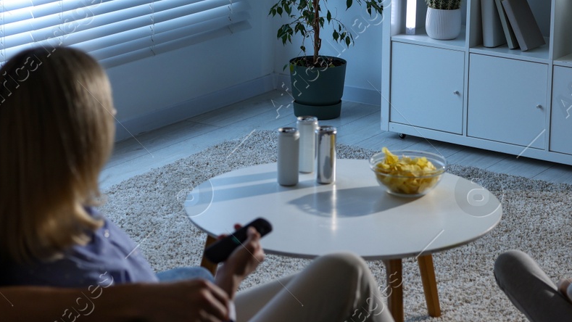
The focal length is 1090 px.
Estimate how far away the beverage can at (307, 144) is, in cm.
309.0
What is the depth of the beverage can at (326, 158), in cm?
302.7
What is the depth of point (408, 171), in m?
2.939
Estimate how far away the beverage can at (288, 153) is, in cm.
300.4
